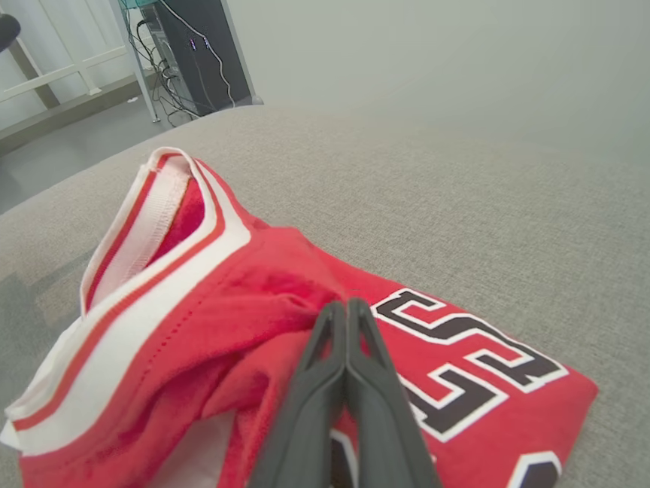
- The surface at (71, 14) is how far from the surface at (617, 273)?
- around 263.1 cm
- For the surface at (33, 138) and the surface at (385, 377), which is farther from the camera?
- the surface at (33, 138)
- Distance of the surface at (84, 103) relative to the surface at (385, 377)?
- around 247.8 cm
